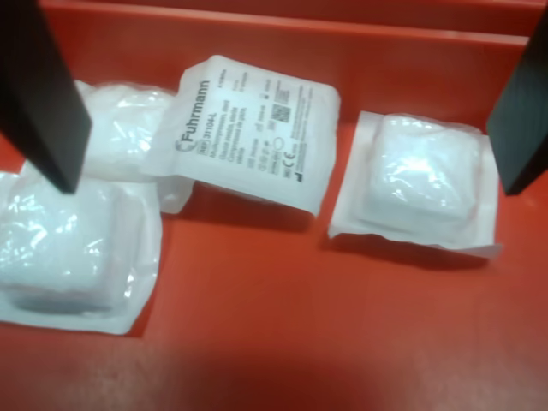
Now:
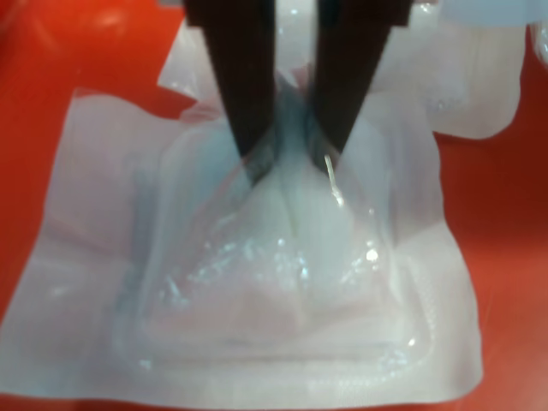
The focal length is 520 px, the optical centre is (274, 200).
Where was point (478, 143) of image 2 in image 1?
[174, 217]
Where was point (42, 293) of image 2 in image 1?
out of view
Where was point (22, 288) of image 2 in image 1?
out of view
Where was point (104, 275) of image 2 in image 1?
out of view
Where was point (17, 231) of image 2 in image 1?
out of view
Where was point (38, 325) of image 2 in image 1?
out of view
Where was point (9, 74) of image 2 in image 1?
out of view
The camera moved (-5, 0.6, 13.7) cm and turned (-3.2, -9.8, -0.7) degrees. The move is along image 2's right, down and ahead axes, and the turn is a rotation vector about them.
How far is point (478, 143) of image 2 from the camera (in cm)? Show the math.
Match in image 1: (174, 217)
Lens distortion: small
Corrected for the turn = (174, 217) rotated by (3.2, 9.8, 0.7) degrees = (264, 187)
Disparity in x = 264 − 478 = -214 px
Pixels from centre = 264 − 274 = -10 px
Depth = (focal length × move right − pixels from centre × move ahead) / disparity = (520 × (-5) − (-10) × 13.7) / (-214) = (-2600 − (-137)) / (-214) = -2463 / (-214) = 11.5 cm
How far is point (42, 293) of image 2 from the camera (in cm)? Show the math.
Match in image 1: out of view, so can't triangulate
Estimated depth ≈ 10.2 cm
